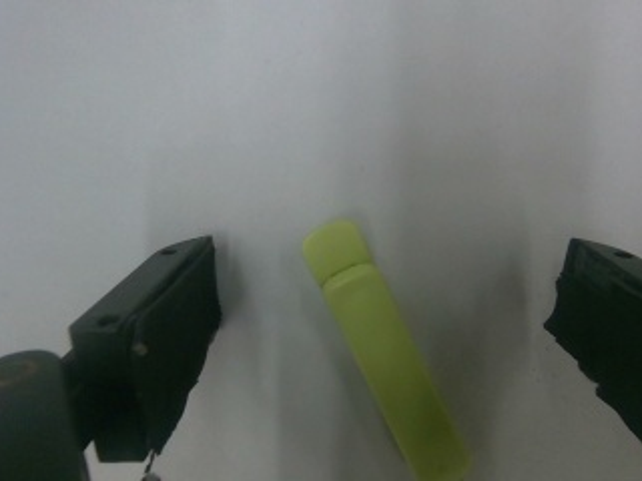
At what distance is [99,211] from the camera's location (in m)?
0.10

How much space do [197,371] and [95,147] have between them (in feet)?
0.19

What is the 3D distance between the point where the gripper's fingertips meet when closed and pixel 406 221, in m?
0.01

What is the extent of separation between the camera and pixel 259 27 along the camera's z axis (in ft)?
0.34

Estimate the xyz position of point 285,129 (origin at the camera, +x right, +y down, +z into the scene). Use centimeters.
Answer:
(-0.8, -2.6, 10.3)

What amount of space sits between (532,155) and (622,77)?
3.1 cm

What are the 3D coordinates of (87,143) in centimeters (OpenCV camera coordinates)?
(-5.3, -2.2, 10.2)

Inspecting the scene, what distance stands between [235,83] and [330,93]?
2.2 centimetres

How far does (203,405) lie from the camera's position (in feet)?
0.35

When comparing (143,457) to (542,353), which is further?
(542,353)

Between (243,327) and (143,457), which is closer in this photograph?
(143,457)

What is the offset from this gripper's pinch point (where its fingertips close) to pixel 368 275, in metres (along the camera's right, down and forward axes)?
(-0.004, 0.001, -0.018)

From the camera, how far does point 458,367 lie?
0.355 feet

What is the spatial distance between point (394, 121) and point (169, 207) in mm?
57

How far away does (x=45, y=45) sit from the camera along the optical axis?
10.1 centimetres

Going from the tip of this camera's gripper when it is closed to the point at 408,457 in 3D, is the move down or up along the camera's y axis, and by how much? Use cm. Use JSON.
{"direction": "down", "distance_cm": 4.3}

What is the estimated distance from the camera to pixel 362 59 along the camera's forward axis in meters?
0.10

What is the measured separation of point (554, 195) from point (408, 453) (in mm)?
72

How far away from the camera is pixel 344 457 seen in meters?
0.11

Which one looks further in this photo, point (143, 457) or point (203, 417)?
point (203, 417)

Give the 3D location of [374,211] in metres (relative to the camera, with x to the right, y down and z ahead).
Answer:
(0.013, -0.007, 0.105)

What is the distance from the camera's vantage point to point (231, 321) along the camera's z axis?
105 mm

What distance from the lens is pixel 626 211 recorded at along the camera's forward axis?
0.11 meters

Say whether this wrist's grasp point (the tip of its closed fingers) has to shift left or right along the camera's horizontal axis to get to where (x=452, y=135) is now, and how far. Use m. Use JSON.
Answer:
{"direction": "right", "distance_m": 0.018}

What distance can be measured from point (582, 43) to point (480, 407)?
0.10 metres
